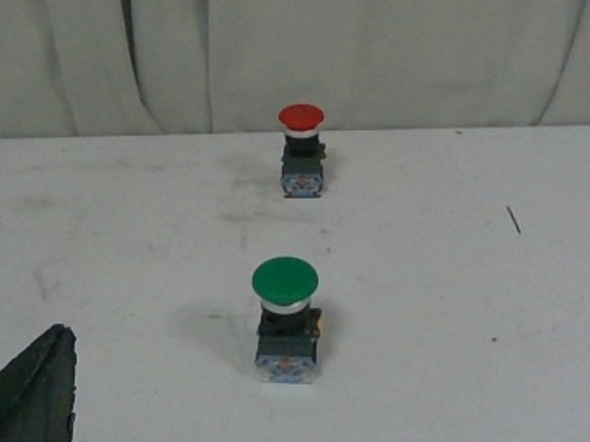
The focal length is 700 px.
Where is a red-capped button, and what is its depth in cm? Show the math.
Location: (300, 119)
Endpoints: (279, 117), (322, 117)
Size in the image = 322 - 279 = 43 px
Physical size ~ 3.6 cm
Depth = focal length * physical size / size in the image = 700 * 3.6 / 43 = 58.6 cm
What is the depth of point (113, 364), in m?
0.445
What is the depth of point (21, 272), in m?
0.530
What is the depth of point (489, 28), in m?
0.634
